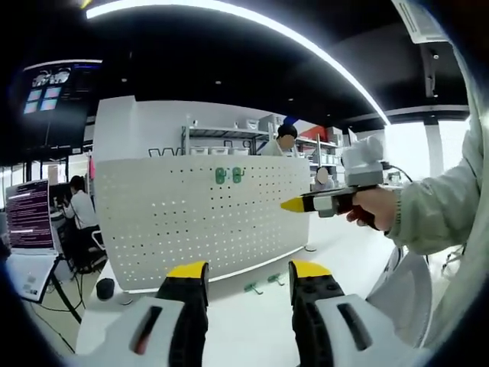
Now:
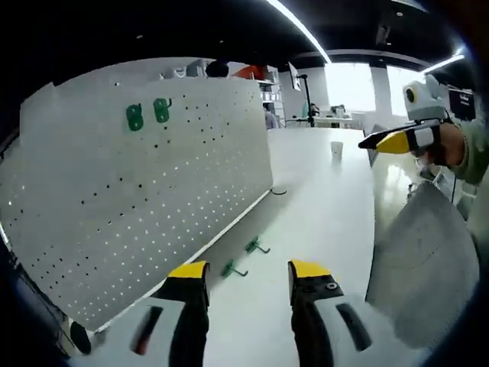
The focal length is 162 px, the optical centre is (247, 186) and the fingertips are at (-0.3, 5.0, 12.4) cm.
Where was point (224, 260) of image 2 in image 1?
[248, 283]
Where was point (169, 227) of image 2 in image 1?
[214, 250]
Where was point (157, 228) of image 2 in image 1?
[206, 247]
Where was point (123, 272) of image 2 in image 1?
[169, 264]
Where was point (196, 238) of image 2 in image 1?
[230, 265]
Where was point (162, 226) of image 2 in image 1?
[209, 248]
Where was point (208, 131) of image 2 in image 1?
[265, 195]
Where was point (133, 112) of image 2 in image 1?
[219, 172]
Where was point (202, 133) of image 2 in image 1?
[260, 195]
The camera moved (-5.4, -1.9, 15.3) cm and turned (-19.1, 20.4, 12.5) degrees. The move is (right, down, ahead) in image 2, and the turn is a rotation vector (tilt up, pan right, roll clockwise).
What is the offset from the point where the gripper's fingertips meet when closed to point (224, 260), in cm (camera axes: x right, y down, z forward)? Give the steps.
In image 1: (248, 283)
Lens distortion: too large to triangulate
Depth by eye ≈ 31.9 cm
Right of the camera ≈ -4.9 cm
Down from the camera ≈ 15.8 cm
Offset = (right, down, depth) − fingertips = (-4.9, 15.8, 31.9) − (-0.3, 5.0, 12.4) = (-4.6, 10.8, 19.5) cm
Between the fingers? no
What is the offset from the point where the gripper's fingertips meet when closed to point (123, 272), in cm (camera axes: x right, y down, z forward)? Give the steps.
In image 1: (169, 264)
Lens distortion: too large to triangulate
Depth by eye ≈ 19.6 cm
Right of the camera ≈ -22.3 cm
Down from the camera ≈ 15.4 cm
Offset = (right, down, depth) − fingertips = (-22.3, 15.4, 19.6) − (-0.3, 5.0, 12.4) = (-22.0, 10.4, 7.2) cm
Between the fingers? no
